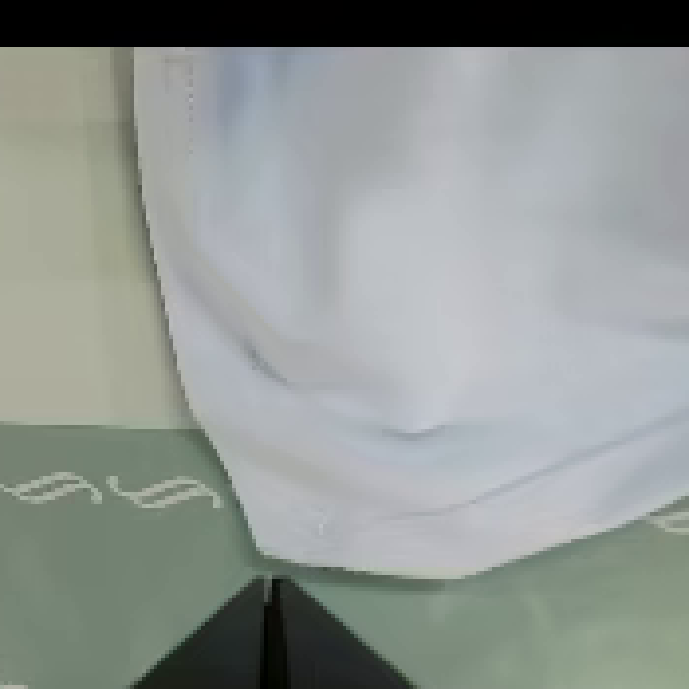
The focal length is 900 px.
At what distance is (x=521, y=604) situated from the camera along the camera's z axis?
258 millimetres

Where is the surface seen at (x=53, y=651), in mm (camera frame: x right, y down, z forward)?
(-93, 98, 275)

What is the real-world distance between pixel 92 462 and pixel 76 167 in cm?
8.3

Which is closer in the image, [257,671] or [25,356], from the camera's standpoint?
[257,671]

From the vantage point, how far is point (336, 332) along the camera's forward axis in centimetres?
24.2

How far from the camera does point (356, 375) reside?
0.245m

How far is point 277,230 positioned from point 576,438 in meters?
0.095

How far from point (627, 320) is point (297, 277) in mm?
84

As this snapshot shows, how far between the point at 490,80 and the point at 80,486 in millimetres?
155

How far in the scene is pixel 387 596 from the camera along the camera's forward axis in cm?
26.0

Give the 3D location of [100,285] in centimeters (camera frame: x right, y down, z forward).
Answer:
(-6.6, -1.6, 24.2)

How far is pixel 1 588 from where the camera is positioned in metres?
0.270

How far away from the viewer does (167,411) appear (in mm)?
250

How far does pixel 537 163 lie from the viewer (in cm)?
22.6

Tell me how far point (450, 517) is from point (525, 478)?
0.89 inches

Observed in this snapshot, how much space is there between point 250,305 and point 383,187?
46 mm

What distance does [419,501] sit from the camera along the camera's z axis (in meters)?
0.247

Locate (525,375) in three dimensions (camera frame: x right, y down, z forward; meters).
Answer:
(0.047, 0.008, 0.241)

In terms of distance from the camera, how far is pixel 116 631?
10.68 inches

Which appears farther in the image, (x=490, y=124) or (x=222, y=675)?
(x=490, y=124)
